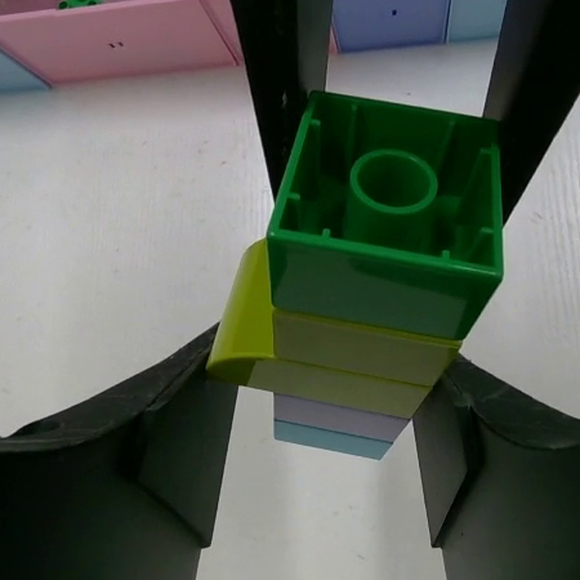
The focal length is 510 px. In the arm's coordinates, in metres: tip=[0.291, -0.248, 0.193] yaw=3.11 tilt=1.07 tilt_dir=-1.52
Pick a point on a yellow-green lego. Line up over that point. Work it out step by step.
Yellow-green lego: pixel (242, 360)
Going straight down, the gripper lands at: (320, 332)
Gap right in the picture ≈ -0.009 m
Gap up in the picture ≈ -0.008 m
Picture right, in the arm's axes = (cos(yaw), sin(yaw)) = (cos(3.11), sin(3.11)) = (-1.000, 0.032)
Picture up, in the arm's axes = (-sin(yaw), cos(yaw)) = (-0.032, -1.000)
Move = gap right * picture right + gap up * picture up = -0.009 * (-1.000, 0.032) + (-0.008) * (-0.032, -1.000) = (0.009, 0.008) m
Goal = tip + move = (0.291, -0.248) + (0.009, 0.008) = (0.300, -0.240) m
Length of the move = sqrt(0.009^2 + 0.008^2) = 0.012 m
Lined up already (within 0.02 m)? 0.012 < 0.02, so yes
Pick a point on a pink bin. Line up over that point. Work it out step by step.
Pink bin: pixel (137, 32)
Going straight down, the gripper lands at: (320, 332)
Gap right in the picture ≈ -0.147 m
Gap up in the picture ≈ 0.204 m
Picture right, in the arm's axes = (cos(yaw), sin(yaw)) = (cos(3.11), sin(3.11)) = (-1.000, 0.032)
Picture up, in the arm's axes = (-sin(yaw), cos(yaw)) = (-0.032, -1.000)
Move = gap right * picture right + gap up * picture up = -0.147 * (-1.000, 0.032) + 0.204 * (-0.032, -1.000) = (0.140, -0.209) m
Goal = tip + move = (0.291, -0.248) + (0.140, -0.209) = (0.431, -0.457) m
Length of the move = sqrt(0.140^2 + (-0.209)^2) = 0.252 m
Lined up already (within 0.02 m)? 0.252 >= 0.02, so no
